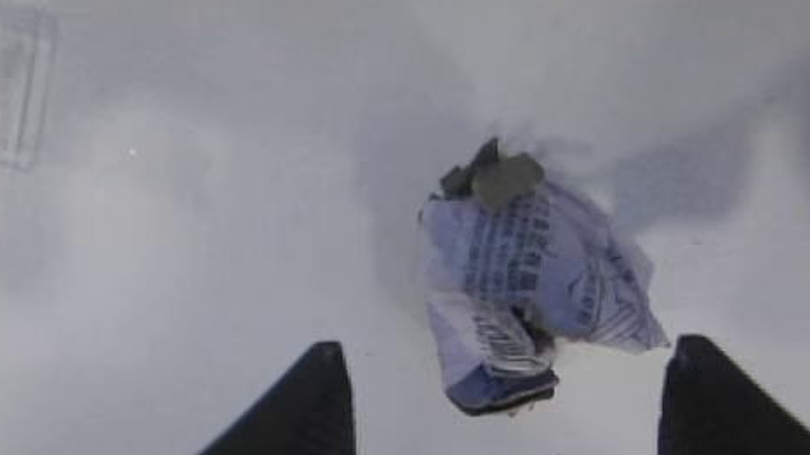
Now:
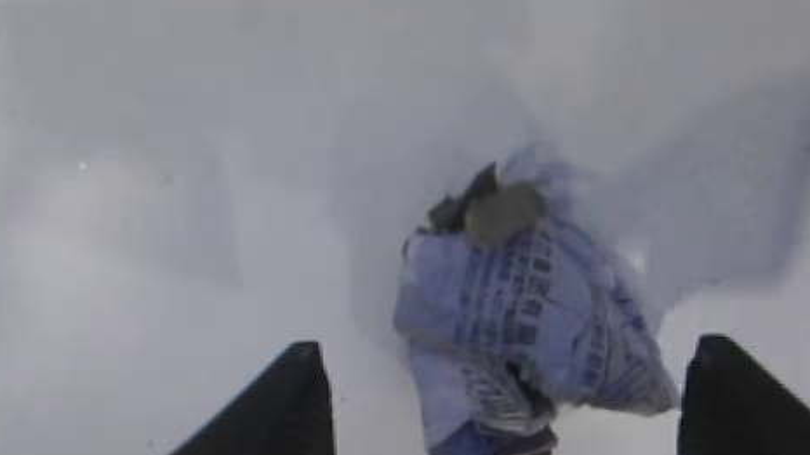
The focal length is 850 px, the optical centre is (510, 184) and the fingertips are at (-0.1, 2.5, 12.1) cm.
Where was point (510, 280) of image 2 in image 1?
[513, 237]
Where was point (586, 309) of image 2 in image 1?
[580, 261]
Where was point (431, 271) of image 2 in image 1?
[444, 231]
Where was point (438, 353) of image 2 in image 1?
[452, 304]
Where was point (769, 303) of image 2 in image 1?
[731, 235]
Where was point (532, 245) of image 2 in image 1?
[532, 208]
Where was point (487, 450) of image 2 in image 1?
[497, 389]
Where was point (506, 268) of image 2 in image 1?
[509, 226]
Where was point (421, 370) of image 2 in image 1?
[437, 318]
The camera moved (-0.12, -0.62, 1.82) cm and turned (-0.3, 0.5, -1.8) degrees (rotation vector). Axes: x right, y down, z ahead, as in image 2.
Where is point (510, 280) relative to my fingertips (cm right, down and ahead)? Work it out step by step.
In image 1: (513, 237)
Lens distortion: small
Without the rotation = (513, 237) rotated by (0.3, -0.5, 1.8) degrees = (504, 232)
Parallax in y = 232 − 280 = -48 px
Pixels from centre = 232 − 184 = 48 px
Depth = (focal length × move down − pixels from centre × move ahead) / parallax = (850 × (-0.62) − 48 × 1.82) / (-48) = (-527 − 87.36) / (-48) = -614.36 / (-48) = 12.8 cm
Right of the camera = (x − centre x) × depth / focal length = (510 − 510) × 12.8 / 850 = 0.0 cm
Down from the camera = (y − centre y) × depth / focal length = (280 − 184) × 12.8 / 850 = 1.4 cm
Offset = (right, down, depth) − fingertips = (0.0, 1.4, 12.8) − (-0.1, 2.5, 12.1) = (0.1, -1.1, 0.7) cm
Between the fingers? maybe
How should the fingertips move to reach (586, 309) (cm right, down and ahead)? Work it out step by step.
In image 1: (580, 261)
Lens distortion: small
Without the rotation = (580, 261) rotated by (0.3, -0.5, 1.8) degrees = (570, 259)
Parallax in y = 259 − 309 = -50 px
Pixels from centre = 259 − 184 = 75 px
Depth = (focal length × move down − pixels from centre × move ahead) / parallax = (850 × (-0.62) − 75 × 1.82) / (-50) = (-527 − 136.5) / (-50) = -663.5 / (-50) = 13.3 cm
Right of the camera = (x − centre x) × depth / focal length = (586 − 510) × 13.3 / 850 = 1.2 cm
Down from the camera = (y − centre y) × depth / focal length = (309 − 184) × 13.3 / 850 = 2.0 cm
Offset = (right, down, depth) − fingertips = (1.2, 2.0, 13.3) − (-0.1, 2.5, 12.1) = (1.3, -0.5, 1.2) cm
Between the fingers? maybe
